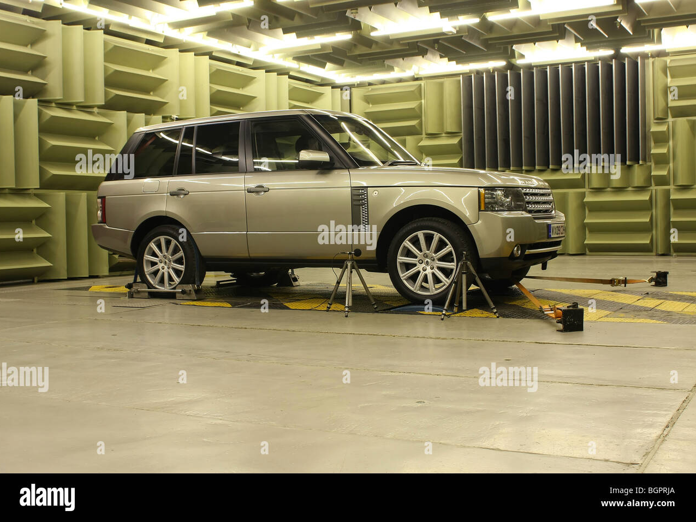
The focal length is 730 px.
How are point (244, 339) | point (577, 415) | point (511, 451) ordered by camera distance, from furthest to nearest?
point (244, 339)
point (577, 415)
point (511, 451)

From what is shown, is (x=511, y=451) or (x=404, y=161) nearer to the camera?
(x=511, y=451)

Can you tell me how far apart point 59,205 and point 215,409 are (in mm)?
7727

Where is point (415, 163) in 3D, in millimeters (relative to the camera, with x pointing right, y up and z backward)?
(607, 881, -6583)

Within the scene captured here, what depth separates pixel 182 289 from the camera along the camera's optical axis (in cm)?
686

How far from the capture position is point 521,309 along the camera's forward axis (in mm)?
5830

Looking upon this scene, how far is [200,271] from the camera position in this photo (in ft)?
22.7

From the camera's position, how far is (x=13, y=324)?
538 centimetres

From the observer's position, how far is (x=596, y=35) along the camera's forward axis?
1192cm

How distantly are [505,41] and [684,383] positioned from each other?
396 inches

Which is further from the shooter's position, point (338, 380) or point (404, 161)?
point (404, 161)

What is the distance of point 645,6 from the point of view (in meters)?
11.0

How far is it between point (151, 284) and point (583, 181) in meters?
8.72

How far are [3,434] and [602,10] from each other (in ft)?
33.7

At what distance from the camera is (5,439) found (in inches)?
97.6

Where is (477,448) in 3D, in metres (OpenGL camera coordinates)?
(0.41, -0.60, -2.31)

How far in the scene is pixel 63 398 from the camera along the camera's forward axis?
3065 mm

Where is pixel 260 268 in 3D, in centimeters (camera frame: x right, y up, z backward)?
(-83, -7, -684)

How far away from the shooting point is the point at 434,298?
578 centimetres

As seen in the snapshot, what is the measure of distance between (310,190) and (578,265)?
5.47 meters

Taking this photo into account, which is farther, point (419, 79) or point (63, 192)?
point (419, 79)

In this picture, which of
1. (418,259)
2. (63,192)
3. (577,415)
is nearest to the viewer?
(577,415)
